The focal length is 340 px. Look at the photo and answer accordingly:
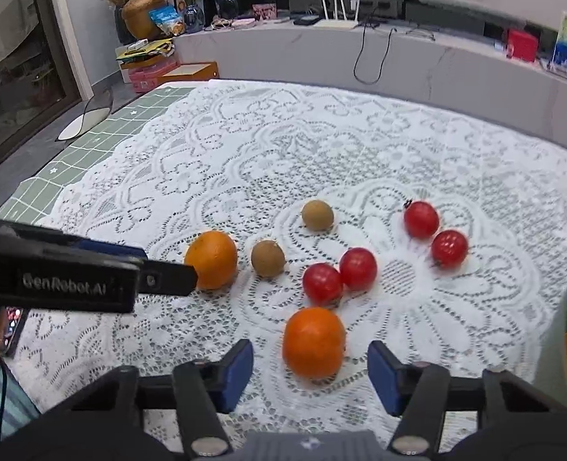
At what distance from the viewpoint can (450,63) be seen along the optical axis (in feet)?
4.04

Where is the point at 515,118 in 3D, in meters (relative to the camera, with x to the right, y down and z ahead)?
(1.009, -0.531, 1.210)

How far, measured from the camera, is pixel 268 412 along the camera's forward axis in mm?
195

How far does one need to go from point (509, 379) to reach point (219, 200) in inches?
12.42

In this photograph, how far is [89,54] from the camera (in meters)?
2.09

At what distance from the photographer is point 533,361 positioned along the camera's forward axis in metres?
0.19

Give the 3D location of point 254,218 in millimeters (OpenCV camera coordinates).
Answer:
(-28, -12, 330)

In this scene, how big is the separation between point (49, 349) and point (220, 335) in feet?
0.55

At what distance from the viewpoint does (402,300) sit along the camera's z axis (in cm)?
24.2

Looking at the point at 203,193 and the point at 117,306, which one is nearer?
the point at 117,306

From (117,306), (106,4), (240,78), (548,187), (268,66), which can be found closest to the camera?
(117,306)

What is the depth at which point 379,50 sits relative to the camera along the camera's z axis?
1359 mm

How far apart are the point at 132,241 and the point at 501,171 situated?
0.42m

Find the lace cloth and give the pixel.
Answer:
(271, 150)

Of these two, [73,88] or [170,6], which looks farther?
[73,88]

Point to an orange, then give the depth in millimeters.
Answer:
(314,341), 188 millimeters

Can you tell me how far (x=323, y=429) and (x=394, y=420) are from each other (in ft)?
0.15

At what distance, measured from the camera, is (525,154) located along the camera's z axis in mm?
375

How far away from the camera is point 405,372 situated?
0.10 meters
